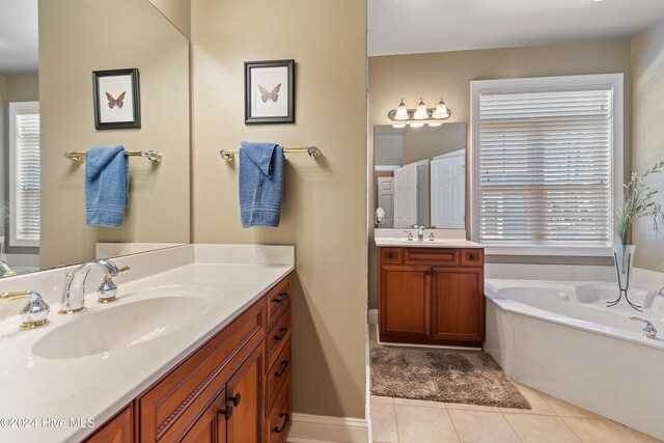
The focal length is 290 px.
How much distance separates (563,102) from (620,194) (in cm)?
100

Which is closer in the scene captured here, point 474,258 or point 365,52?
point 365,52

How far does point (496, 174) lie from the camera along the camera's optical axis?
283 centimetres

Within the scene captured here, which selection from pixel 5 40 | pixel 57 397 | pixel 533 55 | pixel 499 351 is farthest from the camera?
pixel 533 55

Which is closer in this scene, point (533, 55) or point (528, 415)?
point (528, 415)

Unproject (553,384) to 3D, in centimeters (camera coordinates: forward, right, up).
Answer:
(184, 141, -104)

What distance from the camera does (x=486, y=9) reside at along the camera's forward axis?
2.27 metres

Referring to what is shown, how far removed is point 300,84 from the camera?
4.93 feet

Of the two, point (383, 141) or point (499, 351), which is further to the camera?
point (383, 141)

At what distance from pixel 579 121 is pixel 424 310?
2342mm

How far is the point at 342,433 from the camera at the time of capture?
1465mm

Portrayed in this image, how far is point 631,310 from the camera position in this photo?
226cm

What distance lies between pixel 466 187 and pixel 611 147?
4.38ft

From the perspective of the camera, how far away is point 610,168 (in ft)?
8.85

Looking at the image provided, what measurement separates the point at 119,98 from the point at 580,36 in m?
3.63

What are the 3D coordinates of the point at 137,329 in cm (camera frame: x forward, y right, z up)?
(94, -64, -35)

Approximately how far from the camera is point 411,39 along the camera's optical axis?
104 inches

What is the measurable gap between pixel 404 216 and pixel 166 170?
2.20 meters

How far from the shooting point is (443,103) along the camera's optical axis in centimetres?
285

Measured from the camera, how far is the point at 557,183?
9.11 ft

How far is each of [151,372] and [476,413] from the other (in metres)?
1.89

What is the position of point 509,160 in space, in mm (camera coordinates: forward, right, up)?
(2822, 1746, 601)

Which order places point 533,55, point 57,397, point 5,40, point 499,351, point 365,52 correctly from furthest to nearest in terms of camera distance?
1. point 533,55
2. point 499,351
3. point 365,52
4. point 5,40
5. point 57,397
